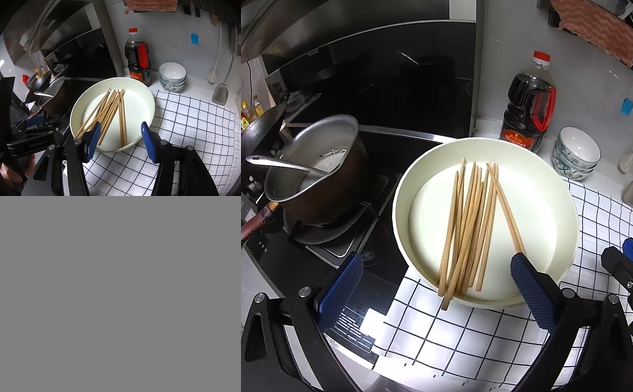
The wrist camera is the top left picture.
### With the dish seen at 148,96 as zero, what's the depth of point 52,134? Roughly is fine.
Depth difference is -213 mm.

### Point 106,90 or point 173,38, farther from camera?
I think point 106,90.

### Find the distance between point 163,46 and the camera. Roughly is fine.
About 308 mm.

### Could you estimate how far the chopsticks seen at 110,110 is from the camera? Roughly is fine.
Looks like 339 mm.

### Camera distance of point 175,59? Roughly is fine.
It's 326 mm away.

